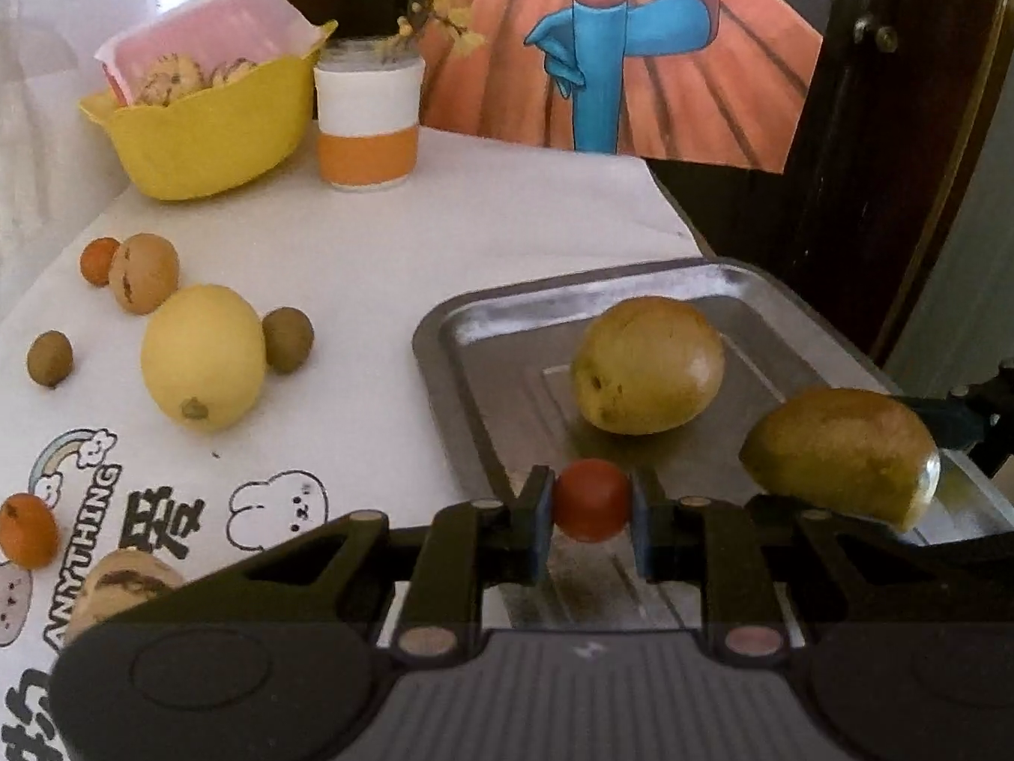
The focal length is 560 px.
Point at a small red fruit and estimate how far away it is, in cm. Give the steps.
Pixel: (592, 497)
Endpoints: (592, 458), (592, 542)
Apparent size = 542 - 458 = 84 px
Physical size ≈ 2.3 cm
Depth = focal length × physical size / apparent size = 560 × 2.3 / 84 = 15.3 cm
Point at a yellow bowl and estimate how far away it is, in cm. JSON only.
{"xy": [210, 127], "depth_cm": 28.1}
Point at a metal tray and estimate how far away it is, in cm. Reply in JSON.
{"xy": [480, 341], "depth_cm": 25.9}
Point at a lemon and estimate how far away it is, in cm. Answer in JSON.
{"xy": [202, 355], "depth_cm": 16.5}
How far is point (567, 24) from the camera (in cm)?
63.8
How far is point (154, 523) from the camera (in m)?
0.148
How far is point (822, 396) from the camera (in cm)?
16.2
